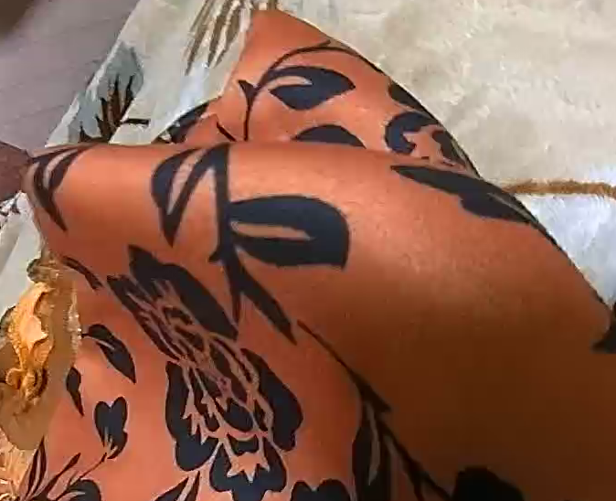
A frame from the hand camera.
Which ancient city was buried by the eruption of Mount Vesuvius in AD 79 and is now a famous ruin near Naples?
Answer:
The city was Pompeii.
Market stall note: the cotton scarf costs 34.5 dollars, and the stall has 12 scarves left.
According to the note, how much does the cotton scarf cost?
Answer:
The cotton scarf costs 34.5 dollars.
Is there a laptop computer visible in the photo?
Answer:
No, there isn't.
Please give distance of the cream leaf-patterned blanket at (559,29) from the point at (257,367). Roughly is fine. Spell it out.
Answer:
Eleven centimetres
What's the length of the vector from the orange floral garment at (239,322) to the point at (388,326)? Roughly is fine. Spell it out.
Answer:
Four centimetres
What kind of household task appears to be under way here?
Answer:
Handling or folding fabric
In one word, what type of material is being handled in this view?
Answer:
Fabric
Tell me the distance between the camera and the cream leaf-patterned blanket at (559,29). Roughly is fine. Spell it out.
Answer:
Twelve centimetres
